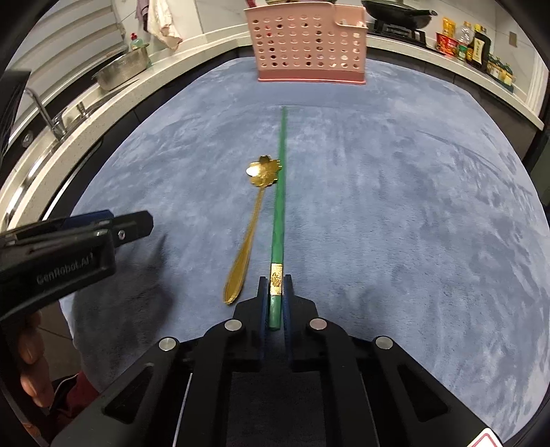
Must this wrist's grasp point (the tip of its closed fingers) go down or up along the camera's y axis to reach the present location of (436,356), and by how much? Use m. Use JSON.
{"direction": "down", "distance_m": 0.038}

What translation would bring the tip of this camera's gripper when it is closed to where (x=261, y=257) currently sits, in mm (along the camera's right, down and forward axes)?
(-11, -20, 7)

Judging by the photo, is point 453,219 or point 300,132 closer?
point 453,219

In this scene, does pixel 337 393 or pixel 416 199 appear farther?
pixel 416 199

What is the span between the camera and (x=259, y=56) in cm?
26.2

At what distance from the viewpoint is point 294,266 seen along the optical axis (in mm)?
130

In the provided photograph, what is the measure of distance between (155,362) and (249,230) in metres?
0.107

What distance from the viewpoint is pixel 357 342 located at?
71mm

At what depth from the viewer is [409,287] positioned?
11.0 cm

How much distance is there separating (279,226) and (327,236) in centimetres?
3.3

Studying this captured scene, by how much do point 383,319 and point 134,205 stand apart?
23.7cm

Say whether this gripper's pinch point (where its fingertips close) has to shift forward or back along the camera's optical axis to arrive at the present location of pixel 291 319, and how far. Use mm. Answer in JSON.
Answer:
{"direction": "back", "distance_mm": 45}

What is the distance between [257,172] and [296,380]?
14.8 centimetres

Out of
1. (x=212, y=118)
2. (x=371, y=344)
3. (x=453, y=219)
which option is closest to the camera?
(x=371, y=344)

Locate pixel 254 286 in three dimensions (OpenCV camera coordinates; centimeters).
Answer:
(-1.3, 3.4, 12.6)

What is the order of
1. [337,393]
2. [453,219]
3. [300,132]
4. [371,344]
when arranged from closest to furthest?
[337,393]
[371,344]
[453,219]
[300,132]

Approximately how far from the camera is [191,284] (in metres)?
0.133

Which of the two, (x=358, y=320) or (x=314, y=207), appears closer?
(x=358, y=320)

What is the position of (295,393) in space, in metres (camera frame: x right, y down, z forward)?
(0.010, 0.087, 0.090)

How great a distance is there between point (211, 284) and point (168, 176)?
13.1 centimetres

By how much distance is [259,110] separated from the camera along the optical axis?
0.782ft

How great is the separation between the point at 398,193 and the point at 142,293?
0.213 metres

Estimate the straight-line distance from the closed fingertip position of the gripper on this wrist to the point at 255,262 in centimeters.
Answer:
2.3

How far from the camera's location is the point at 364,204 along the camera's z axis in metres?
0.146

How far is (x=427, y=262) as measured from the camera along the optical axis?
0.378 ft

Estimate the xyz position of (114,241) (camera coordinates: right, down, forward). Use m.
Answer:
(-0.093, 0.006, 0.097)

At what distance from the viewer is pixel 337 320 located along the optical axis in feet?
0.357
